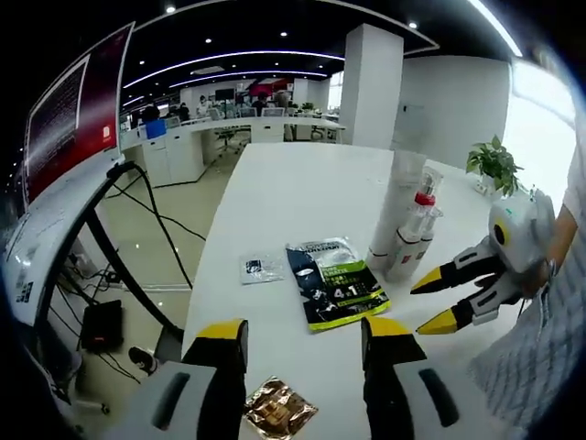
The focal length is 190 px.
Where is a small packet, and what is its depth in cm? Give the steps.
Location: (259, 268)
Opposite edges: (240, 268), (284, 268)
Apparent span = 284 - 240 = 44 px
Real span ~ 6.7 cm
Depth = focal length * real span / apparent span = 190 * 6.7 / 44 = 28.9 cm
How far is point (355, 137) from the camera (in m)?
2.241
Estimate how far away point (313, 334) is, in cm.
20.6
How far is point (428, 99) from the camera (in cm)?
191.2
